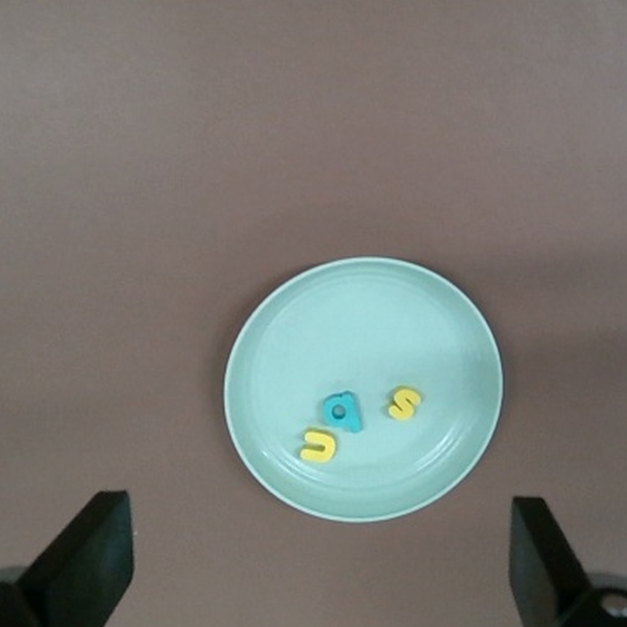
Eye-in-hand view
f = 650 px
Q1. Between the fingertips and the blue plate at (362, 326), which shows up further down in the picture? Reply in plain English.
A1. In the picture, the fingertips appear further down.

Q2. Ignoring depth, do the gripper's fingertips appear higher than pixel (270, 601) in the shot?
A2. Yes.

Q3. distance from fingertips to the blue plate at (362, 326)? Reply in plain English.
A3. Measured from the fingertips, the blue plate is 311 millimetres away.

